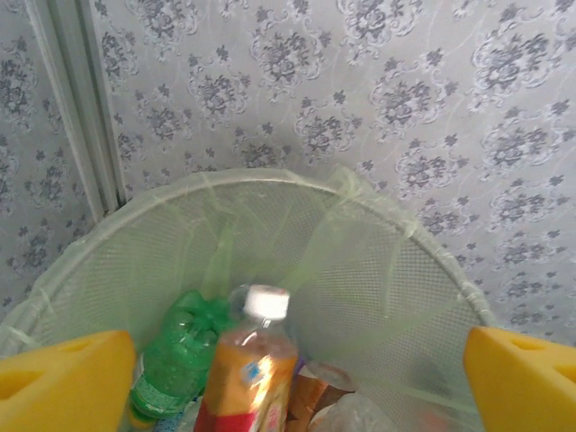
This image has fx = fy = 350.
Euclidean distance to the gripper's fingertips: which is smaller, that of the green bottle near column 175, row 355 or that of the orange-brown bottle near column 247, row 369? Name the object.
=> The orange-brown bottle.
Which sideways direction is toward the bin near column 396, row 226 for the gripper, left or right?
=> Right.
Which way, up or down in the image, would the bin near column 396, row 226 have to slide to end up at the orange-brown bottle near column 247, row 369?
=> Down.
